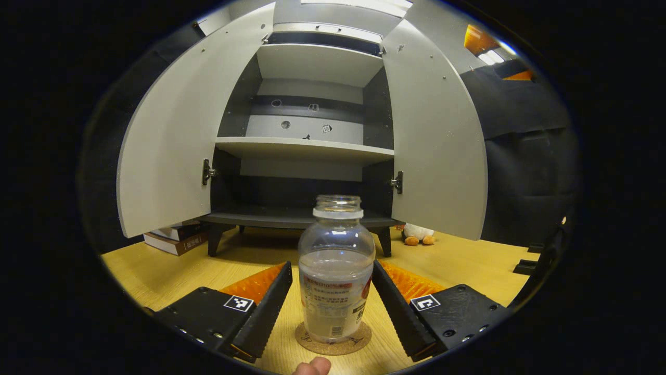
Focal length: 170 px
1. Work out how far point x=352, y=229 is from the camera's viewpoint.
approx. 12.6cm
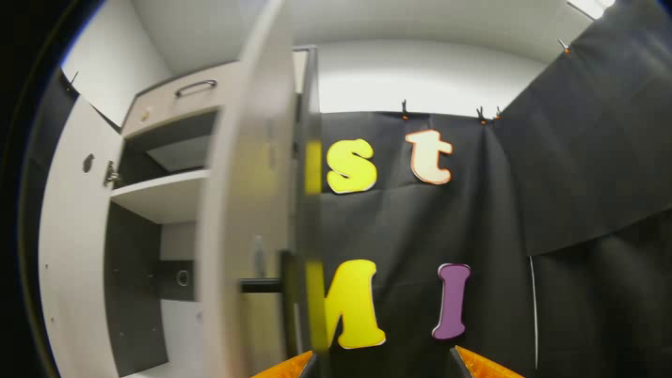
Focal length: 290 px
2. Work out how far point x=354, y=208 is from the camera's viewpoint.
approx. 95.7cm
